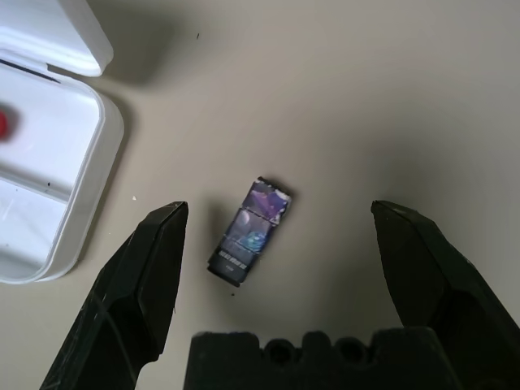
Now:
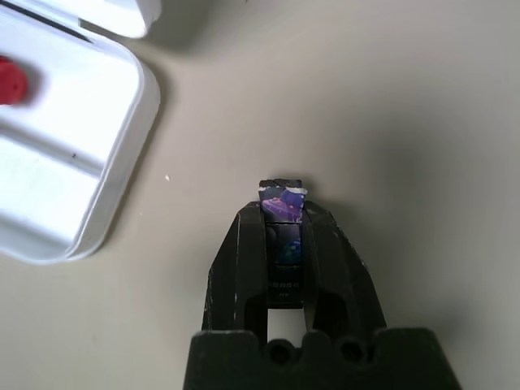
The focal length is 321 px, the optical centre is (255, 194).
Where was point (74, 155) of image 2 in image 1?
[49, 184]
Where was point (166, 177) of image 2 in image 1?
[134, 198]
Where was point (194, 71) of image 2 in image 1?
[153, 101]
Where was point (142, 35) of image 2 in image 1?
[99, 74]
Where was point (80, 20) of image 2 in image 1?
[47, 65]
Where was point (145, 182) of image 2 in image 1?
[113, 204]
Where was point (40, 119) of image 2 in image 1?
[18, 153]
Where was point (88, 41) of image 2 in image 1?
[56, 81]
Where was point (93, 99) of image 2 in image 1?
[63, 132]
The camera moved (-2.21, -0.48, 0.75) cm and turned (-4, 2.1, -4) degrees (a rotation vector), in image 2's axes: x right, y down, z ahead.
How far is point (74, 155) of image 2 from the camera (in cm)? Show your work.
Match in image 1: (49, 184)
Lens distortion: small
Corrected for the turn = (49, 184) rotated by (4, -2.1, 4) degrees = (33, 146)
Disparity in x = 33 - 74 = -41 px
Pixels from centre = 33 - 255 = -222 px
Depth = (focal length * move right - pixels from centre * move ahead) / disparity = (321 * (-2.21) - (-222) * 0.75) / (-41) = (-709.41 - (-166.5)) / (-41) = -542.91 / (-41) = 13.2 cm
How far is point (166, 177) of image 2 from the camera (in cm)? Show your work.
Match in image 1: (134, 198)
Lens distortion: small
Corrected for the turn = (134, 198) rotated by (4, -2.1, 4) degrees = (121, 166)
Disparity in x = 121 - 166 = -45 px
Pixels from centre = 121 - 255 = -134 px
Depth = (focal length * move right - pixels from centre * move ahead) / disparity = (321 * (-2.21) - (-134) * 0.75) / (-45) = (-709.41 - (-100.5)) / (-45) = -608.91 / (-45) = 13.5 cm
